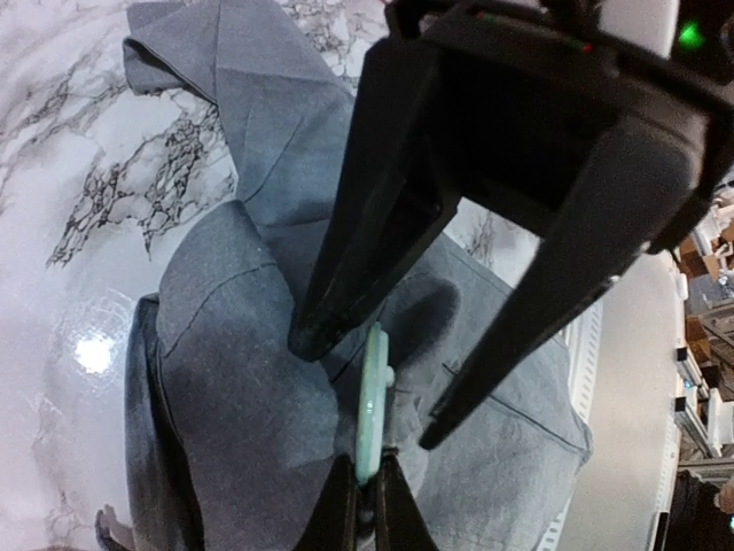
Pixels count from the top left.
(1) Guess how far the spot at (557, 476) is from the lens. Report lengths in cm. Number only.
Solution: 27.9
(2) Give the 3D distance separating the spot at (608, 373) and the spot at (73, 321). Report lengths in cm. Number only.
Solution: 53.7
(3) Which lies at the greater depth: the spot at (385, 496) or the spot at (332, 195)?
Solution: spot at (332, 195)
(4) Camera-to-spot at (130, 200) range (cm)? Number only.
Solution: 18.7
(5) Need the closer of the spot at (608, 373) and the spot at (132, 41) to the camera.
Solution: spot at (132, 41)
